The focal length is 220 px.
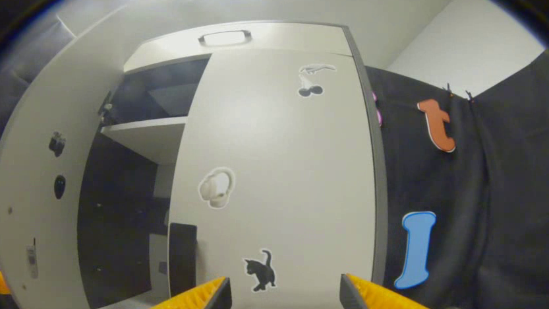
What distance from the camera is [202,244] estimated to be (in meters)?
0.219

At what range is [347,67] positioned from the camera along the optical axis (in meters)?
0.331

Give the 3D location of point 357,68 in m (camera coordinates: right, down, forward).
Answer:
(0.141, -0.177, 0.330)

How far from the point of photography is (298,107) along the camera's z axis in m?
0.290

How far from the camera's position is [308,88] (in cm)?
30.5

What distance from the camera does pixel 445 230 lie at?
0.522m

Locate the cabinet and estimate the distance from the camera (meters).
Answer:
[237,37], 0.391 meters

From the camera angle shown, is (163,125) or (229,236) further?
(163,125)

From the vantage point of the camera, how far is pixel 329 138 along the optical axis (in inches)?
10.56

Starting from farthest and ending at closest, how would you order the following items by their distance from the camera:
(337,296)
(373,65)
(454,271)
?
(373,65)
(454,271)
(337,296)

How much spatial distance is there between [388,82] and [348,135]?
68.5 cm

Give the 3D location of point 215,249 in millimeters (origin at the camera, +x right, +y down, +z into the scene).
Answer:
(-70, 121, 217)

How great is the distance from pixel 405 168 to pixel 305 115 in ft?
1.690

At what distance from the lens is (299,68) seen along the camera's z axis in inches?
12.84

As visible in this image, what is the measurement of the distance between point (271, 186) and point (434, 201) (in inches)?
25.40

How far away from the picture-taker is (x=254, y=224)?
8.97 inches

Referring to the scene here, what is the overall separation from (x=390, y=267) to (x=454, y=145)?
59.7cm
